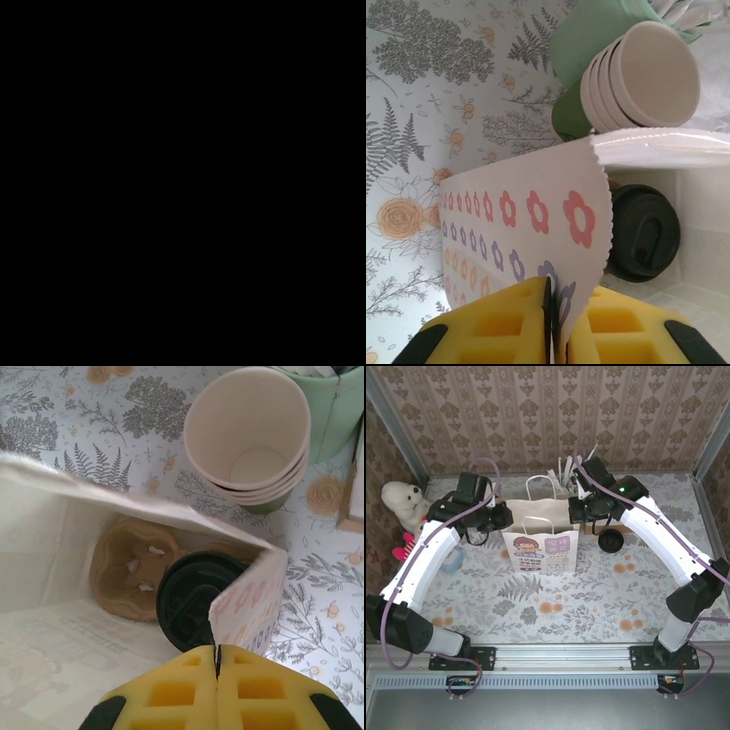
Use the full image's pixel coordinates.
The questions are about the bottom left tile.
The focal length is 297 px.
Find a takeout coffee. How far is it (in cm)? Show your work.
Position in the image: (193, 597)
Opposite edges: (172, 643), (214, 551)
Size in the image = √((214 - 172)² + (643 - 551)²) = 101 px
Real size ≈ 7.7 cm
Distance = focal length × real size / size in the image = 297 × 7.7 / 101 = 22.6 cm
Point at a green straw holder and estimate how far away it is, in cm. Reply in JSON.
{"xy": [341, 407], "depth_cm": 23.2}
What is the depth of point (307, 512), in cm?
34.0
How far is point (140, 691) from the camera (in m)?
0.066
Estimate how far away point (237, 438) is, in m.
0.277
